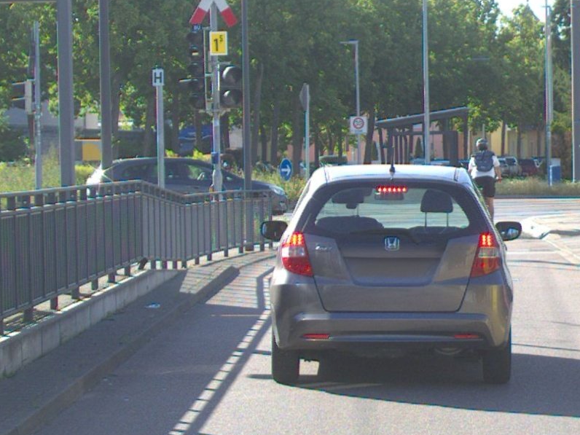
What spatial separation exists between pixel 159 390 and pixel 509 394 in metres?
2.33

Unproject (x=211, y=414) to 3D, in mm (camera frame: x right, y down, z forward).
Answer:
(-476, 1190, 15247)

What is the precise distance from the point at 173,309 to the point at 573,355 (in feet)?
16.1

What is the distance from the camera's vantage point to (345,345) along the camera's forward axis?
1627cm

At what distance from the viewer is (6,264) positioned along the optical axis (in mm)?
16709

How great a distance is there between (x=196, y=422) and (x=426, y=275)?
2.29m

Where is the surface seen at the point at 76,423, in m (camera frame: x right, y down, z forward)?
(-1.25, 1.19, 14.62)

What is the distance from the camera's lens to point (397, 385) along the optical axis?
17.3m

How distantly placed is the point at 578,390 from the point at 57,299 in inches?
169

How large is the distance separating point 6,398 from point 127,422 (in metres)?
0.82

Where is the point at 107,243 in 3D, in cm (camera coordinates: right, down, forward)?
(-162, 23, 2226)

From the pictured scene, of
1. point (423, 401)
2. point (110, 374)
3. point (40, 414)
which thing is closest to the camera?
point (40, 414)

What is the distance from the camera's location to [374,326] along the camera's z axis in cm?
1629

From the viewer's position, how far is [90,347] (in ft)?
61.5

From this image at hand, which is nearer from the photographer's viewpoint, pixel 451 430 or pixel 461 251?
pixel 451 430

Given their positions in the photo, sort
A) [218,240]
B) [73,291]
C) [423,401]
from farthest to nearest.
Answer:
[218,240] > [73,291] > [423,401]

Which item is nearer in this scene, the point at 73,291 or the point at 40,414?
the point at 40,414

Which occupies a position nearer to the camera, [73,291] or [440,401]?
[440,401]

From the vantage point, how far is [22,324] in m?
17.4

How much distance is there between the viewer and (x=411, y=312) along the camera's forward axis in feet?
53.5

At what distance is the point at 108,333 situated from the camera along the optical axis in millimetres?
20363

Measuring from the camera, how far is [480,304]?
53.5ft

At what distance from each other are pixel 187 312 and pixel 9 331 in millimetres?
6249
